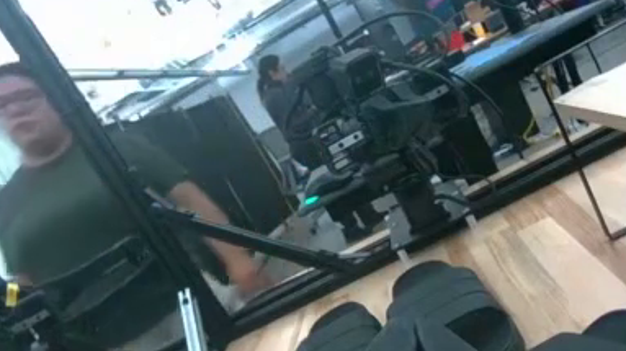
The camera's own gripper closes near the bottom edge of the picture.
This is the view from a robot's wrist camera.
Question: How far is the black slide at [442, 294] laterally from where the fingertips are? Measure in inches.
Answer: 2.4 inches to the right.

Question: If the gripper moves 9 inches in the direction it points, is it still short of the black slide at [442, 294], or not?
Answer: Yes.

